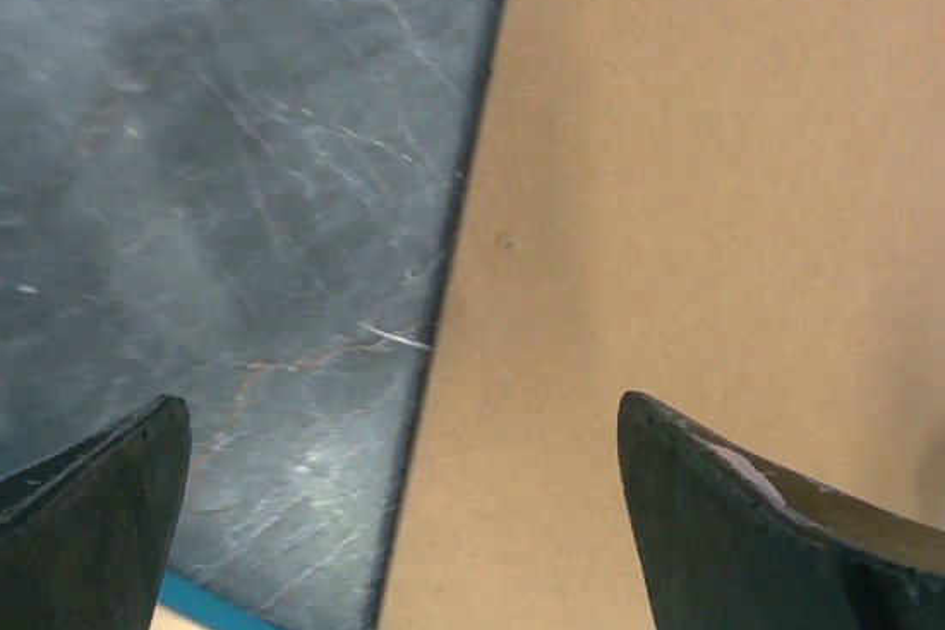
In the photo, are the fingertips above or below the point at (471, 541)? above
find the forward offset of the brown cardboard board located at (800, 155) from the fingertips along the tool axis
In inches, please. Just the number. 4.2
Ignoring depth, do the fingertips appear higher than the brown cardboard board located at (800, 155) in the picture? no
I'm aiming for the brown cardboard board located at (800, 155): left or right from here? right
